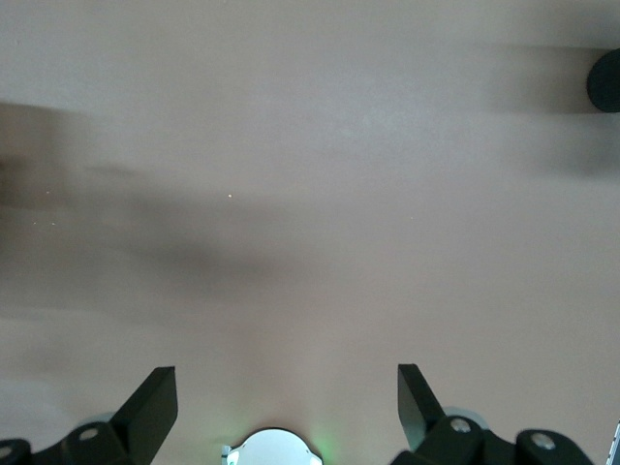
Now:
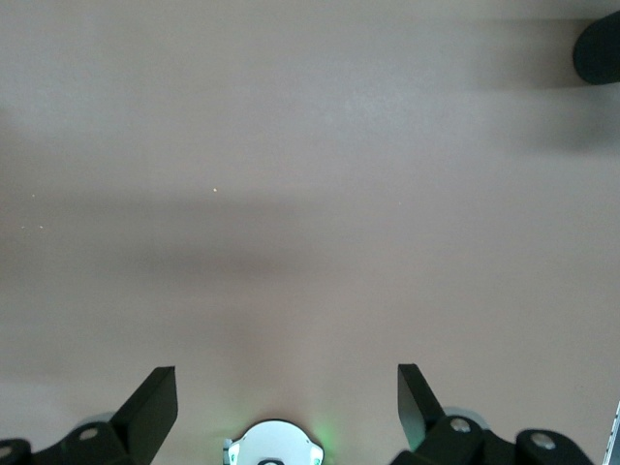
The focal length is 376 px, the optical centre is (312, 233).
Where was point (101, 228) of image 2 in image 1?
[113, 227]
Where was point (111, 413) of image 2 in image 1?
on the gripper
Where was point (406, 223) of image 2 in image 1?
[416, 237]
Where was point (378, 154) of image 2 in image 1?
[393, 169]
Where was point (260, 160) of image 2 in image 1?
[276, 168]
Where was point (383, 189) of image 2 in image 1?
[395, 203]
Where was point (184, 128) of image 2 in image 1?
[203, 133]
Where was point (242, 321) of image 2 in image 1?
[249, 327]
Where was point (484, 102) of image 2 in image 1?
[499, 123]
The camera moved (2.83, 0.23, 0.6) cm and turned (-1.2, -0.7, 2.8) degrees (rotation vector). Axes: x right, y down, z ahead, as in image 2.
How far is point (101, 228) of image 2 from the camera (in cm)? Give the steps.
Match in image 1: (113, 227)
Lens distortion: small
Corrected for the turn = (113, 227) rotated by (1.2, 0.7, -2.8) degrees = (119, 229)
Parallax in x = 119 - 101 = 18 px
Pixels from centre = 119 - 312 = -193 px
Depth = (focal length · move right - pixels from centre · move ahead) / parallax = (376 · 2.83 - (-193) · 0.6) / 18 = (1064.08 - (-115.8)) / 18 = 1179.88 / 18 = 65.5 cm
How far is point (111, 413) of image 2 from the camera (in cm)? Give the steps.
Match in image 1: it moves with the camera, so can't triangulate
Depth by eye ≈ 72.9 cm
